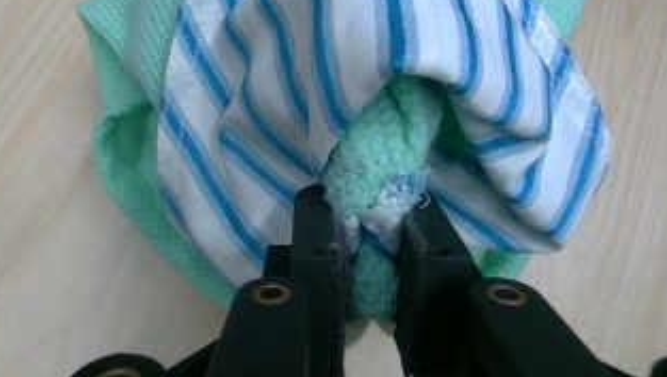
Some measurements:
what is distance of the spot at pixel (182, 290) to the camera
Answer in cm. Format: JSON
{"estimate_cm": 16.3}
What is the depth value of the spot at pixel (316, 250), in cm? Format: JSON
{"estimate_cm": 8.0}
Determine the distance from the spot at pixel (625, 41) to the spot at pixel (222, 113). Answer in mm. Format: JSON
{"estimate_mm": 202}
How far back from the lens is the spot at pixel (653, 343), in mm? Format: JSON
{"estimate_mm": 178}
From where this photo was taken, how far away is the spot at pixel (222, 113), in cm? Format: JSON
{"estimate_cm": 10.5}
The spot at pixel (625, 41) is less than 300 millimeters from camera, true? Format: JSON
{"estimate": true}
